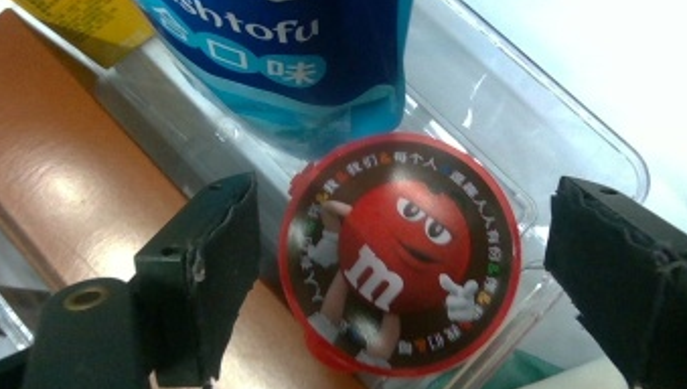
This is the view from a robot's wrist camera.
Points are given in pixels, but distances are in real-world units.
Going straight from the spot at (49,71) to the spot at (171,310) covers 122 millimeters.
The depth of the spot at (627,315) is 72 millimeters.
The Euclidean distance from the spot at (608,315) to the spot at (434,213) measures 46 millimeters.
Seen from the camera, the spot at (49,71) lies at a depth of 149 millimeters.
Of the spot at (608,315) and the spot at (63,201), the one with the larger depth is the spot at (63,201).
